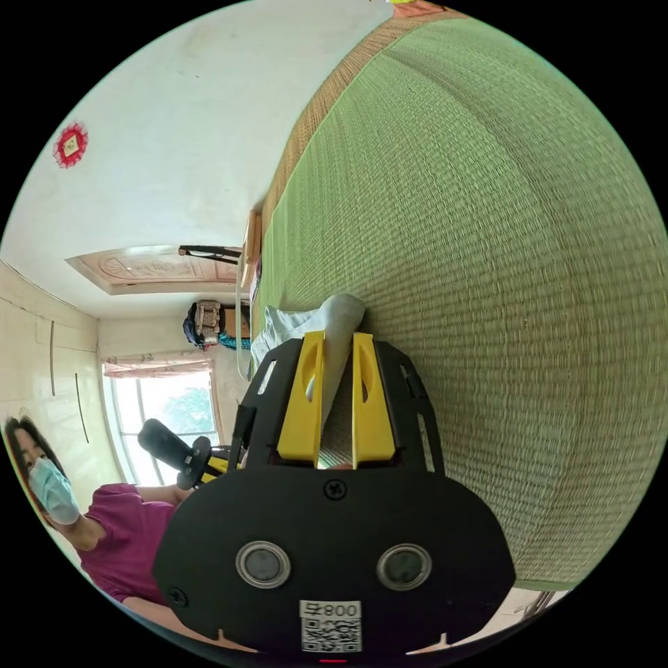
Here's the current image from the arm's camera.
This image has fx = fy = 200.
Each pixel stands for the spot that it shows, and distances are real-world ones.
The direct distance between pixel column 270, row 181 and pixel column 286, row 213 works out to 54 cm.
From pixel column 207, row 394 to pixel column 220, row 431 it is 74 cm.
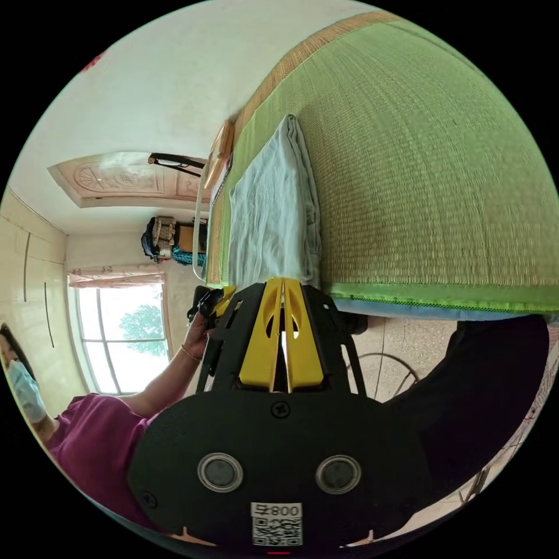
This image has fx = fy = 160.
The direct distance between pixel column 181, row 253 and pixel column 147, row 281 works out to 108 cm.
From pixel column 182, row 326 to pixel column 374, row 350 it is 353 cm.
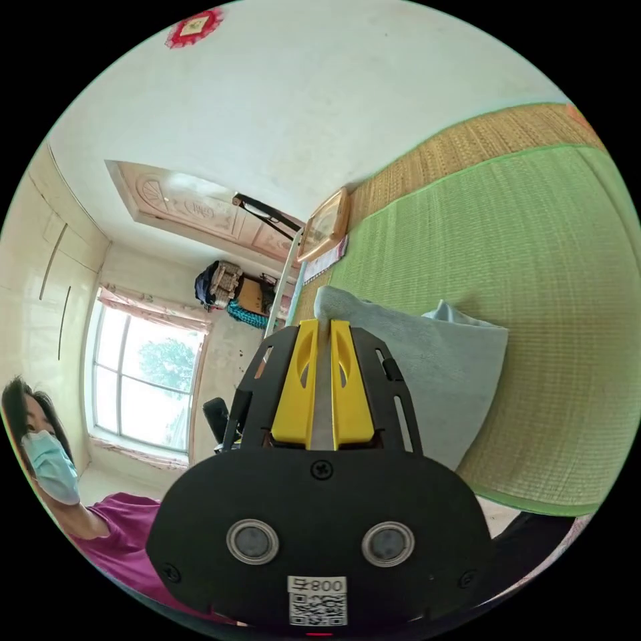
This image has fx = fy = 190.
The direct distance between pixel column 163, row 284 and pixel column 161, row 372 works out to 163 cm.
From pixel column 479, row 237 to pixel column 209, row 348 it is 360 cm.
